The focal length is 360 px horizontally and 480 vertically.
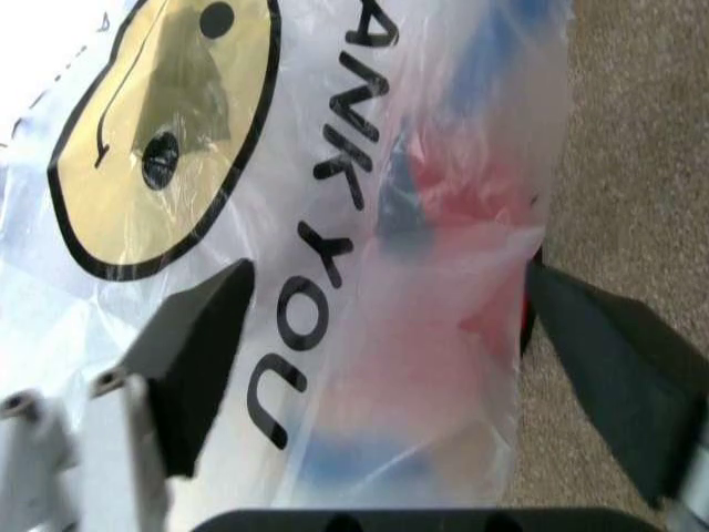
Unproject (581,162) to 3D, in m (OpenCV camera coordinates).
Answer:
(0.161, -0.056, 0.249)

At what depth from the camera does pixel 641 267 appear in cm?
20.3

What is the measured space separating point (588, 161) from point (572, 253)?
0.049m

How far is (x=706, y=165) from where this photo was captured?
0.604 feet

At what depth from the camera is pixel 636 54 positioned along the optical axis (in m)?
0.226

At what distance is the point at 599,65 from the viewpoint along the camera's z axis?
0.247m

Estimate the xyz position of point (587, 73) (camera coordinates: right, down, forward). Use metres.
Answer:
(0.170, -0.104, 0.254)

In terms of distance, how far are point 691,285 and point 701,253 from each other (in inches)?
0.51

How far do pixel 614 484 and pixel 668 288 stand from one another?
0.285ft

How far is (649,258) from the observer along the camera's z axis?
0.655 ft

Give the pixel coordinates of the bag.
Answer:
[334,211]

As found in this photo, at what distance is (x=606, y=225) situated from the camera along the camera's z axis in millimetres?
226

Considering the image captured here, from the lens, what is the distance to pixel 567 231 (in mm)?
252

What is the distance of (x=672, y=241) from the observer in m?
0.191
